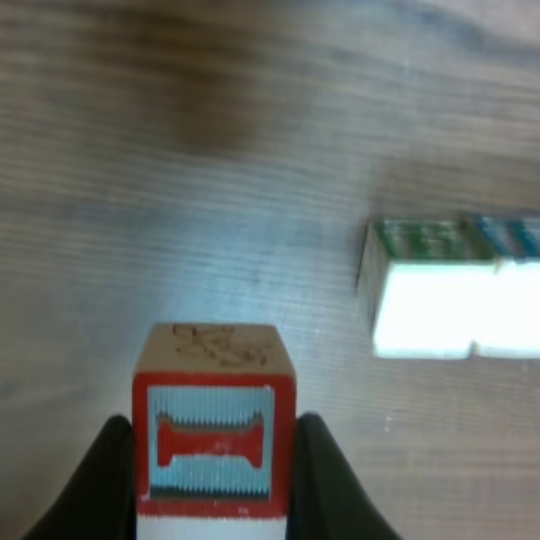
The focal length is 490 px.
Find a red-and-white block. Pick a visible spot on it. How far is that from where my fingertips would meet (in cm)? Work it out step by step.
Where the fingertips would meet: pixel (200, 443), depth ≈ 9.5 cm
Red-and-white block: pixel (215, 384), depth ≈ 8.9 cm
Ahead = object depth - fingertip depth = 8.9 - 9.5 = -0.6 cm
Right of the fingertips ≈ 0.3 cm
Down from the fingertips ≈ -1.3 cm
Total distance = √(ahead² + right² + down²) = √((-0.6)² + 0.3² + (-1.3)²) = 1.5 cm
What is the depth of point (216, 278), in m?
0.176
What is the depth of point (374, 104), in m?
0.140
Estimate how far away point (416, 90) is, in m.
0.137
